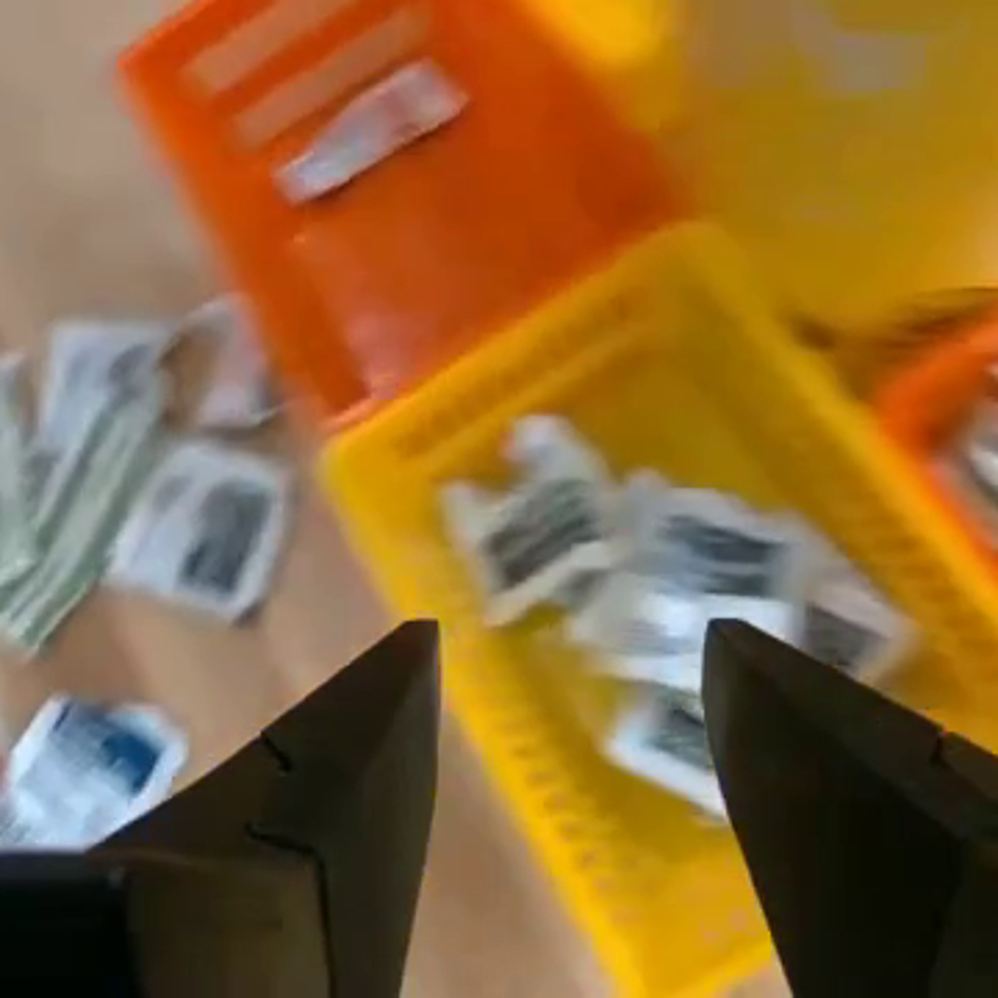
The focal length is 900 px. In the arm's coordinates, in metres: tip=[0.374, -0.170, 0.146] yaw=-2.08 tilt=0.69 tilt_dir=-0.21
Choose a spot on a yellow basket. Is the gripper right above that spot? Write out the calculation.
Yellow basket: at (652, 356)
Where the gripper would land: (662, 715)
Offset right in the image ≈ 0.003 m
Offset up in the image ≈ 0.102 m
Image right, in the arm's axes = (cos(yaw), sin(yaw)) = (cos(-2.08), sin(-2.08)) = (-0.487, -0.873)
Image up, in the arm's axes = (-sin(yaw), cos(yaw)) = (0.873, -0.487)
Move = offset right × image right + offset up × image up = 0.003 × (-0.487, -0.873) + 0.102 × (0.873, -0.487) = (0.088, -0.052) m
Goal = tip + move = (0.374, -0.170) + (0.088, -0.052) = (0.462, -0.222) m
Length of the move = √(0.088² + (-0.052)²) = 0.102 m
Lined up (within 0.02 m)? 0.102 ≥ 0.02, so no
